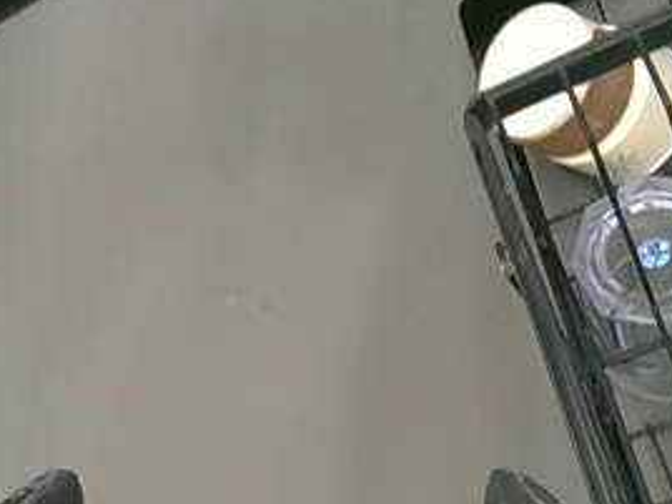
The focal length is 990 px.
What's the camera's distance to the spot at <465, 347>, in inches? about 21.6 in
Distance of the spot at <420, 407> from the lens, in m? about 0.545 m
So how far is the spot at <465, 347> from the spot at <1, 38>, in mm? about 492 mm
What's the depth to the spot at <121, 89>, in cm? about 73.4 cm
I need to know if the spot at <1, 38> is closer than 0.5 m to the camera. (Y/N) N
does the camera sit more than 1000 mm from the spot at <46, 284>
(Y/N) N
